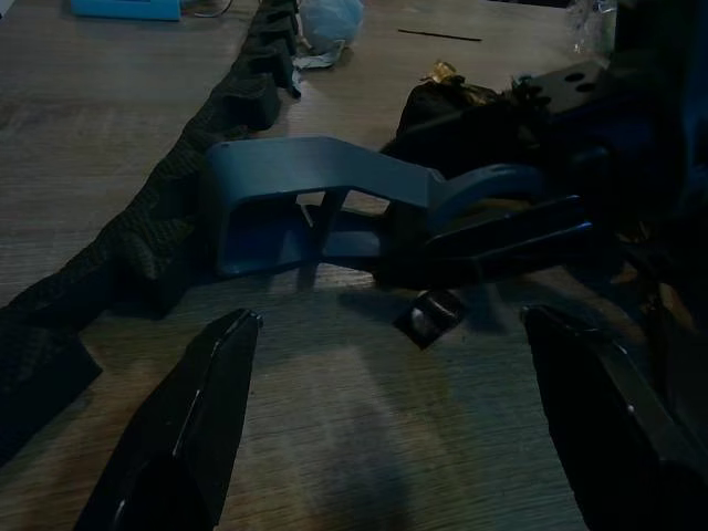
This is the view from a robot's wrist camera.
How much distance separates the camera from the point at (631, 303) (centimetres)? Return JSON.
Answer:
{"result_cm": 20.9}
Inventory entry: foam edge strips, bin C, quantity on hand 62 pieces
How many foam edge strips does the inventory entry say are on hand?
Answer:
The entry lists 62 pieces on hand.
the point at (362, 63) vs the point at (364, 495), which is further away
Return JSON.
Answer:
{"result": "point at (362, 63)"}
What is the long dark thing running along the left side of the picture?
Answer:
It is a long strip of dark, textured foam-like material with a notched edge.
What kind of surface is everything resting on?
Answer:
A wood-grain surface
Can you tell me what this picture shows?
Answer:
A dim view past two dark gripper fingers shows a blue-grey angular part with openings, a small dark shiny object, a long notched dark strip and some crumpled plastic on a wood-grain surface.
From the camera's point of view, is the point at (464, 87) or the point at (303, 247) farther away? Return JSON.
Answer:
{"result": "point at (464, 87)"}
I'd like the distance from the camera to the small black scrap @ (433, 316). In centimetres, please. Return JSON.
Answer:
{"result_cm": 18.1}
